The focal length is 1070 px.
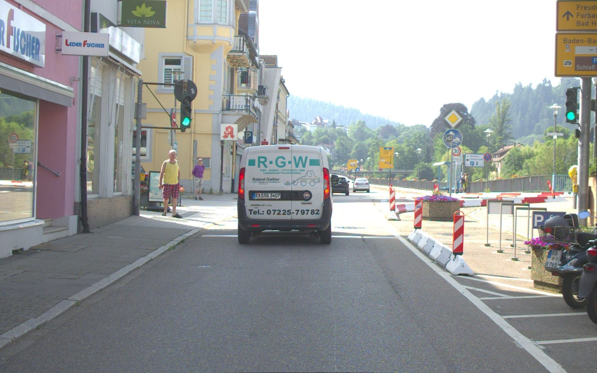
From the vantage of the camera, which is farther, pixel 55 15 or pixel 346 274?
pixel 55 15

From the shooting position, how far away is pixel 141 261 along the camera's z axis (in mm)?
15862

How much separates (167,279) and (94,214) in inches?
280

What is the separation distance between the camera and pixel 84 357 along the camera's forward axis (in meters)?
8.34

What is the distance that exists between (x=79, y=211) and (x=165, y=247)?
103 inches

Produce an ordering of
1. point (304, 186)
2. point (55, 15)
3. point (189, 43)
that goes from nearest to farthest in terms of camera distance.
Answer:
point (55, 15) → point (304, 186) → point (189, 43)

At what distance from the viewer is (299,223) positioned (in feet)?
62.5

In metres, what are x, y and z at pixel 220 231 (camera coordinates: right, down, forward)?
(-1.65, 1.05, 23.12)

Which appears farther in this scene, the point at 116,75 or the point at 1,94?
the point at 116,75

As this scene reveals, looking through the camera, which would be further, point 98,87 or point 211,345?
point 98,87

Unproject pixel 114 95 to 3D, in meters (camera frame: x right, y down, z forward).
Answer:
(-4.00, -1.91, 23.43)

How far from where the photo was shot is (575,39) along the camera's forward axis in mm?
26285

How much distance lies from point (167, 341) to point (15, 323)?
1685mm

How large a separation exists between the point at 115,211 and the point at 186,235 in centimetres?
253

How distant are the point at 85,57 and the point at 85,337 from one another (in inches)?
460

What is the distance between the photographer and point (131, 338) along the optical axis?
9.16 meters

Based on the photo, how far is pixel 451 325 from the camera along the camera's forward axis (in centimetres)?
1011

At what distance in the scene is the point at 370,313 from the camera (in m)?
10.8

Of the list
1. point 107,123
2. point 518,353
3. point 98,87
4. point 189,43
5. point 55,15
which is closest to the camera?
point 518,353

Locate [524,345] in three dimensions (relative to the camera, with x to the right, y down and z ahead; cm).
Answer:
(194, 138, 909)

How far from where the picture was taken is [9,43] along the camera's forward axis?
14.7 m

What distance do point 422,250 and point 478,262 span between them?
6.18ft

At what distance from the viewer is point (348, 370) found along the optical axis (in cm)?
786
